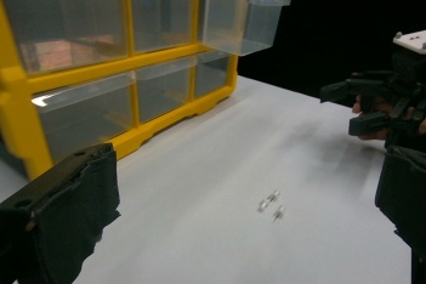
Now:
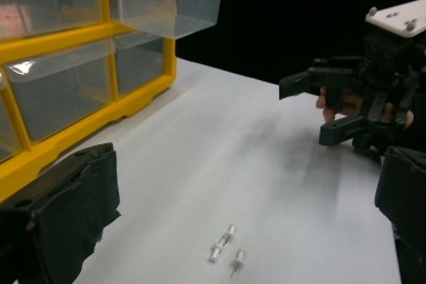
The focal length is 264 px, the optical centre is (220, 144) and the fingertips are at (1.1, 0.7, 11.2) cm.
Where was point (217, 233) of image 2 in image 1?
[265, 195]
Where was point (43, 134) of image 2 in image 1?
[145, 118]
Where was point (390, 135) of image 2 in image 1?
[408, 130]
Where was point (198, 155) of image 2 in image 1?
[251, 145]
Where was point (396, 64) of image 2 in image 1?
[418, 76]
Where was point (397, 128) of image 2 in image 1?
[413, 123]
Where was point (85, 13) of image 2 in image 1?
[179, 38]
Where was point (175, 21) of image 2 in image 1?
[241, 43]
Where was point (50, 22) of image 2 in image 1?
[156, 43]
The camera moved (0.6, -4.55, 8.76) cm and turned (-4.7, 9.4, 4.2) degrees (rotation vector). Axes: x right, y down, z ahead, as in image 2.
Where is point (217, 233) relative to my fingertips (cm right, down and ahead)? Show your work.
Same point in image 1: (265, 195)
Lens distortion: small
Corrected for the turn = (265, 195) rotated by (4.7, -9.4, -4.2) degrees = (224, 170)
Parallax in y = 170 - 233 = -63 px
Pixels from centre = 170 - 144 = 26 px
Depth = (focal length * move down - pixels from centre * move ahead) / parallax = (264 * (-4.55) - 26 * 8.76) / (-63) = (-1201.2 - 227.76) / (-63) = -1428.96 / (-63) = 22.7 cm
Right of the camera = (x - centre x) * depth / focal length = (217 - 220) * 22.7 / 264 = -0.3 cm
Down from the camera = (y - centre y) * depth / focal length = (233 - 144) * 22.7 / 264 = 7.7 cm
From the fingertips = (right, down, depth) - fingertips = (-0.3, 7.7, 22.7) - (1.1, 0.7, 11.2) = (-1.4, 7.0, 11.5) cm
Between the fingers? no
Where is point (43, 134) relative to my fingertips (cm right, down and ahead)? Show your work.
Same point in image 1: (145, 118)
Lens distortion: small
Corrected for the turn = (145, 118) rotated by (4.7, -9.4, -4.2) degrees = (92, 101)
Parallax in x = 92 - 43 = 49 px
Pixels from centre = 92 - 220 = -128 px
Depth = (focal length * move right - pixels from centre * move ahead) / parallax = (264 * 0.6 - (-128) * 8.76) / 49 = (158.4 - (-1121.28)) / 49 = 1279.68 / 49 = 26.1 cm
Right of the camera: about -17.8 cm
Down from the camera: about -1.0 cm
From the fingertips = (right, down, depth) - fingertips = (-17.8, -1.0, 26.1) - (1.1, 0.7, 11.2) = (-18.9, -1.7, 14.9) cm
Between the fingers? no
